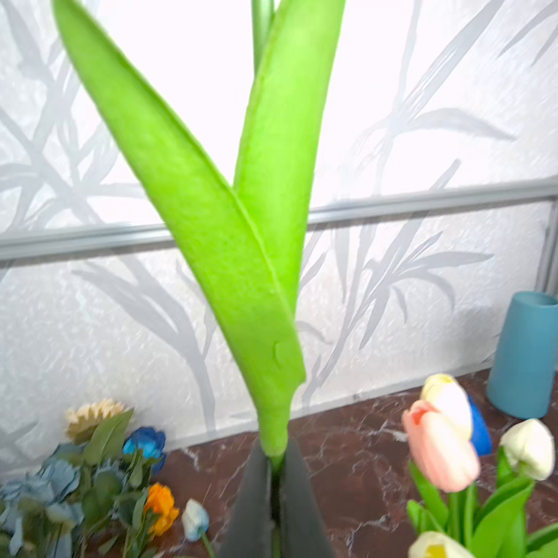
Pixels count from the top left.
- Moving a pointer rightward across the image, is the white tulip at (529, 444) reached after the orange bloom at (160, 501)?
- Yes
- Picture this frame reflected across its vertical center line. On which side of the white tulip at (529, 444), left or right, does the blue tulip at (148, 438) land?
- Right
- Suppose a gap were cut just big enough for the vase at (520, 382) to drop through. Could the pink tulip at (442, 452) be dropped through it?
- Yes
- After spinning the image half a turn, is the vase on the right-hand side?
- No
- The orange bloom would linger in the frame longest under a pan in which direction, right or left?
- Left
- To carry the pink tulip at (442, 452) over to the blue tulip at (148, 438), should the arm head toward the right side of the frame?
- No
